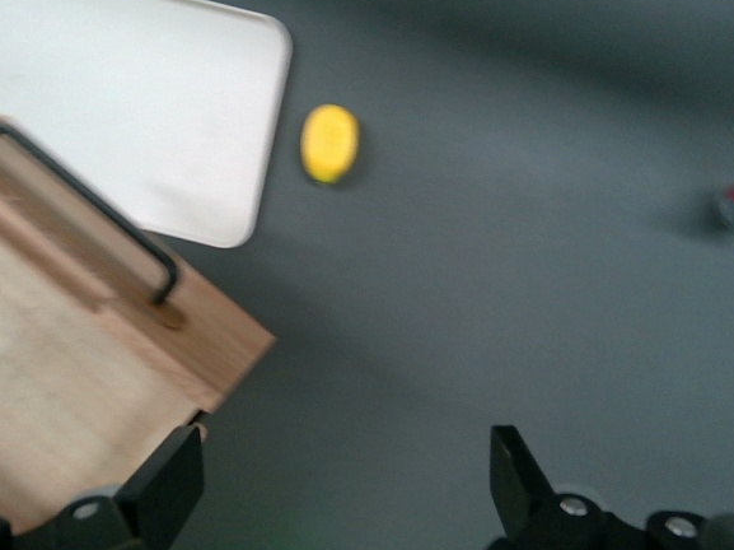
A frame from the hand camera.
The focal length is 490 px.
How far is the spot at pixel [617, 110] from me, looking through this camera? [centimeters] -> about 55.6 centimetres
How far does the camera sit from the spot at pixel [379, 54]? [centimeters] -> about 55.5 centimetres
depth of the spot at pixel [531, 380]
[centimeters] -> about 61.7 centimetres
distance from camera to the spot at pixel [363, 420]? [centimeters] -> about 63.5 centimetres
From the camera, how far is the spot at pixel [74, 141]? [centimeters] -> about 58.2 centimetres
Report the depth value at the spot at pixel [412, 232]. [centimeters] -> about 58.9 centimetres
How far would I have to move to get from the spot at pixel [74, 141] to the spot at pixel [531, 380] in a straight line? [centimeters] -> about 62.9 centimetres
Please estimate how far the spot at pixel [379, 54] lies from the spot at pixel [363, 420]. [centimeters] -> about 44.8 centimetres
